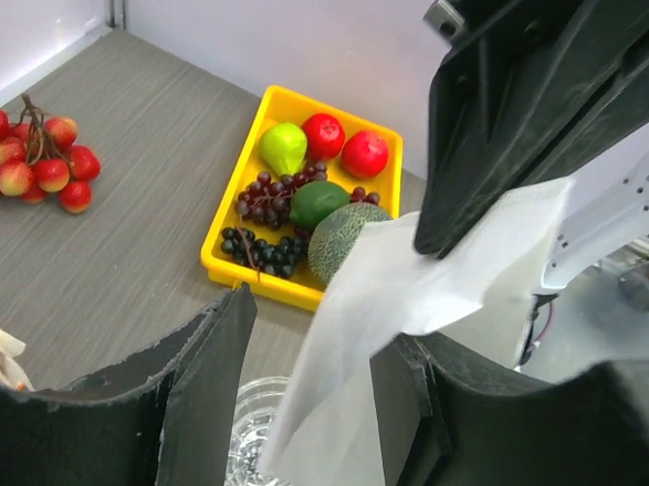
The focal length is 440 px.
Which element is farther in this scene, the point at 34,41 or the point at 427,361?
the point at 34,41

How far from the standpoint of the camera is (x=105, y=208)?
22.08 inches

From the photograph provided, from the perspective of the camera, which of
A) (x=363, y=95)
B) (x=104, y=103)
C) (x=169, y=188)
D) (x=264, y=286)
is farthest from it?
(x=363, y=95)

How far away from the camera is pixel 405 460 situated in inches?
3.55

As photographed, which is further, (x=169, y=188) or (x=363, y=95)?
(x=363, y=95)

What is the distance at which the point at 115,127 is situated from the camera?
25.28 inches

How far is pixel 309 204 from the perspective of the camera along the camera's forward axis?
56.9cm

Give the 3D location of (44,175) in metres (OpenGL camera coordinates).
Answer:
(-0.326, 0.079, -0.496)

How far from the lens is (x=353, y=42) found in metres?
0.72

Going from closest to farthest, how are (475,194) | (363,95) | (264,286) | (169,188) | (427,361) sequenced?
(427,361) < (475,194) < (264,286) < (169,188) < (363,95)

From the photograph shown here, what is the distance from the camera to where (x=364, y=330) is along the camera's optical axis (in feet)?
0.46

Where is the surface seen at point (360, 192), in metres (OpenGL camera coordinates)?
(0.056, 0.077, -0.669)

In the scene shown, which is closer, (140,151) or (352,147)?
(140,151)

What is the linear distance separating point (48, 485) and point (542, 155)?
0.14 m

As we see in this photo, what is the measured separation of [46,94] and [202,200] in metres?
0.29

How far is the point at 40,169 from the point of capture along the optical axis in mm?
495

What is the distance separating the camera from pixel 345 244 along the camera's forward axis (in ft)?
1.60

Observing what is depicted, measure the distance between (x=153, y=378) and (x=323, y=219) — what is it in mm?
502

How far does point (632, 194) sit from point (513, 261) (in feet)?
1.32

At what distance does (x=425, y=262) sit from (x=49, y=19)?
0.77 m

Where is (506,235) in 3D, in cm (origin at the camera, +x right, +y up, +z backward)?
(5.3, 0.2, -12.8)

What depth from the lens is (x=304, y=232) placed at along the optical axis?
606mm
